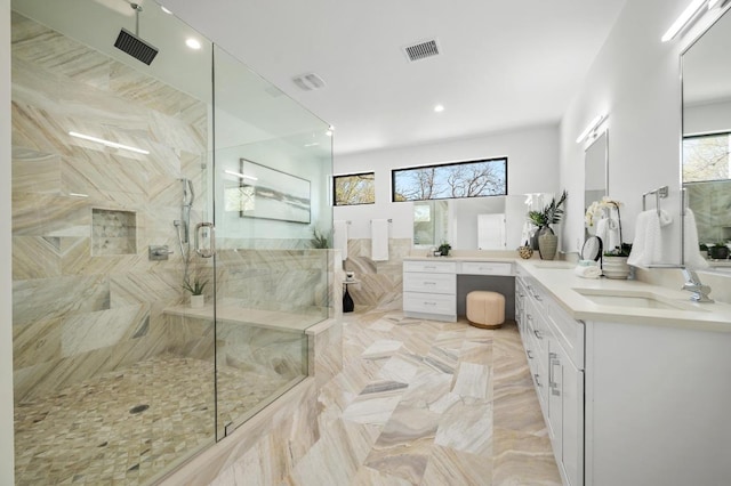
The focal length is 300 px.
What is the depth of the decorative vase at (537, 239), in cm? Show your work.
Edge pixels: (529, 239), (555, 238)
True size: about 33.0 cm
Apparent size = sqrt((555 - 529)^2 + (239 - 238)^2) = 26 px
Distance = focal length * true size / apparent size = 300 * 33.0 / 26 = 380.8 cm
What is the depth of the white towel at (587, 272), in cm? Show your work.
Edge pixels: (574, 271), (601, 272)
True size: about 18.2 cm
Apparent size = sqrt((601 - 574)^2 + (272 - 271)^2) = 27 px
Distance = focal length * true size / apparent size = 300 * 18.2 / 27 = 202.2 cm
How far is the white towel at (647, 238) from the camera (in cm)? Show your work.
Edge pixels: (657, 209), (644, 267)
True size: about 30.5 cm
Apparent size = sqrt((657 - 644)^2 + (267 - 209)^2) = 59 px
Distance = focal length * true size / apparent size = 300 * 30.5 / 59 = 155.1 cm
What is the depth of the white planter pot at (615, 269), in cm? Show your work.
Edge pixels: (601, 268), (630, 268)
True size: about 18.4 cm
Apparent size = 630 - 601 = 29 px
Distance = focal length * true size / apparent size = 300 * 18.4 / 29 = 190.3 cm
